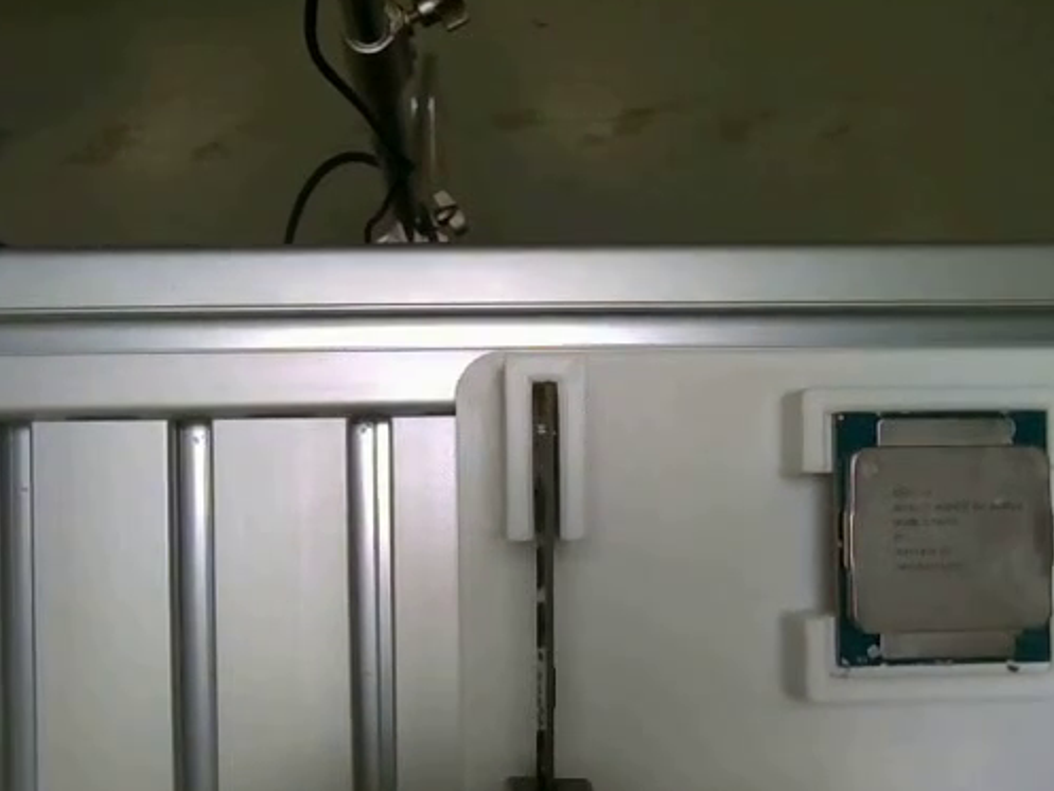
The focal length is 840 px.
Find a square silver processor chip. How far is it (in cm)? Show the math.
Location: (949, 546)
Opposite edges: (845, 539), (1052, 539)
Apparent size = 1052 - 845 = 207 px
Real size ≈ 4.3 cm
Depth = focal length * real size / apparent size = 840 * 4.3 / 207 = 17.4 cm
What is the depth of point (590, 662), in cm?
17.8
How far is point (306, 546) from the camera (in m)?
0.186
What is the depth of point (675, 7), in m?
1.088
